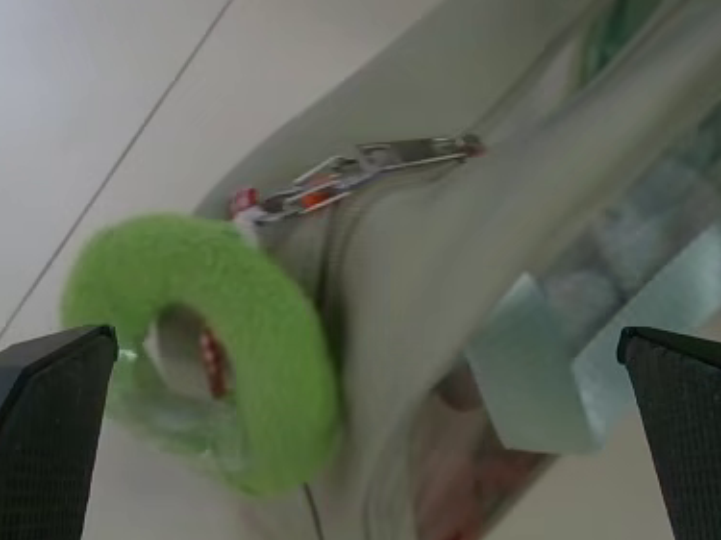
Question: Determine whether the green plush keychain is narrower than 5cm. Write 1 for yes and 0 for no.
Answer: 0

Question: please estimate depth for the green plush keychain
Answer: 16.4cm, roughly.

